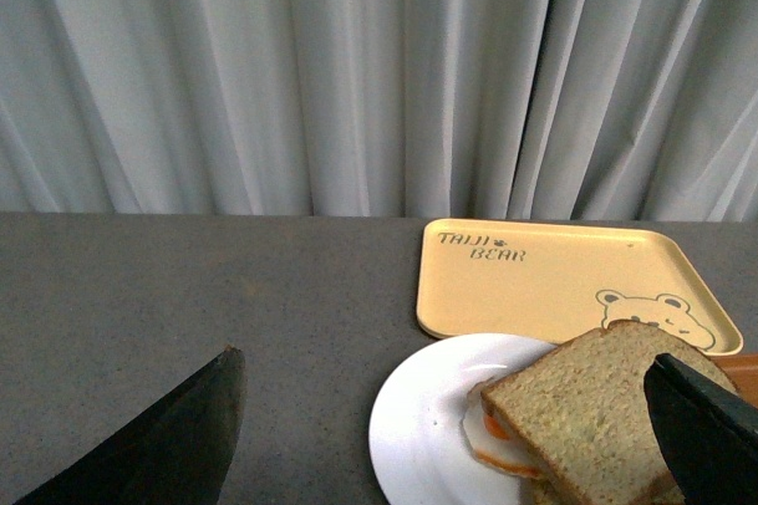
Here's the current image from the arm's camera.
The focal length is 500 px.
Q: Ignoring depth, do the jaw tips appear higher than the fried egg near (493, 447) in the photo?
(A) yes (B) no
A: A
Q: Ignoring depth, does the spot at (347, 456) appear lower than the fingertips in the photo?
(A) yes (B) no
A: A
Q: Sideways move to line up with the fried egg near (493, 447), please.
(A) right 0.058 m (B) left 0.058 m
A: A
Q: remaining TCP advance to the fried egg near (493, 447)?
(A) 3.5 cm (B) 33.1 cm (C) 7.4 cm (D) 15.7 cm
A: D
